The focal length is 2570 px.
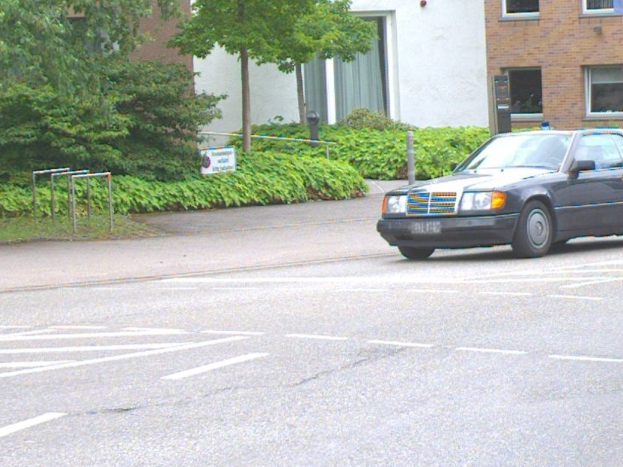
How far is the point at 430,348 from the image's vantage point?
56.9 ft

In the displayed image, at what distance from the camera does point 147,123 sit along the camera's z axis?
3632 centimetres

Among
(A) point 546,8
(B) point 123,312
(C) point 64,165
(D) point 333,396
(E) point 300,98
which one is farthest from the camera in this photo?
(A) point 546,8

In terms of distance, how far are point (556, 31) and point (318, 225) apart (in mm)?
42833

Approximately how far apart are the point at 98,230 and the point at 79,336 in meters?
13.6

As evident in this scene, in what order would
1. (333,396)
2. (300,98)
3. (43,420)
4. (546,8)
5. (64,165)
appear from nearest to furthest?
(43,420) → (333,396) → (64,165) → (300,98) → (546,8)

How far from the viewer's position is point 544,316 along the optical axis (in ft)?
64.7

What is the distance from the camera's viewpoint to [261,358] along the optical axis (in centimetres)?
1671

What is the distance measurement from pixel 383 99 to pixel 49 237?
20997 millimetres

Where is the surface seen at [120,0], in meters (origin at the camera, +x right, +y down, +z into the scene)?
(-2.39, -2.90, 32.11)

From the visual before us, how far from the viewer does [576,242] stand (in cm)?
2693

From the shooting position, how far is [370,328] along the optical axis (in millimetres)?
18778

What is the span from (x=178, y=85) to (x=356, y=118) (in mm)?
13500

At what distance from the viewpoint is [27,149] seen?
36.1 m

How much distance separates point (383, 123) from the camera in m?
46.1

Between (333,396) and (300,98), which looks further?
(300,98)

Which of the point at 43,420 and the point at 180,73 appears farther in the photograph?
the point at 180,73

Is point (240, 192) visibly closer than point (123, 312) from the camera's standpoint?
No

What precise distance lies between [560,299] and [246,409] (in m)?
7.43

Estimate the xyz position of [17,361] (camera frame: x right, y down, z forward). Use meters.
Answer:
(-1.90, 0.82, 16.72)

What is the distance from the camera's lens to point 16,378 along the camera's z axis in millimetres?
15747

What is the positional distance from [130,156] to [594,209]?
33.5ft

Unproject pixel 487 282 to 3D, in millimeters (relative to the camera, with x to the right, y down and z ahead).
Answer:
(1621, 447, 23594)
